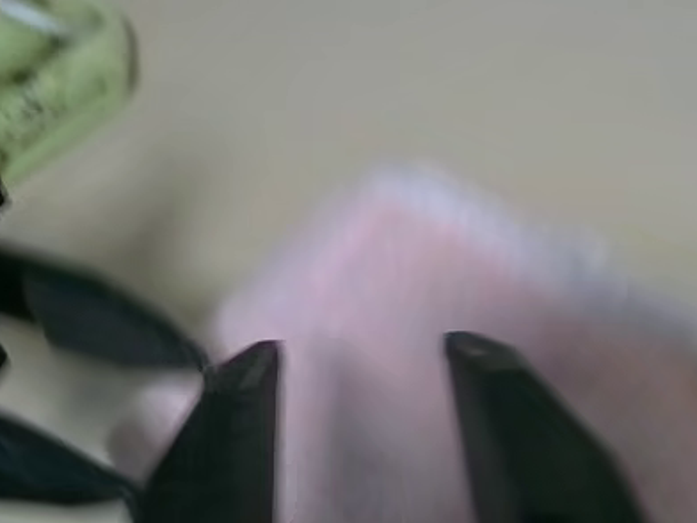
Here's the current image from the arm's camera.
- range to the pink cloth at pixel (569, 363): 169 mm.
- the surface at (688, 422) depth from viewpoint: 153 mm.
- real distance the pink cloth at pixel (569, 363) to the surface at (688, 422): 28 mm.
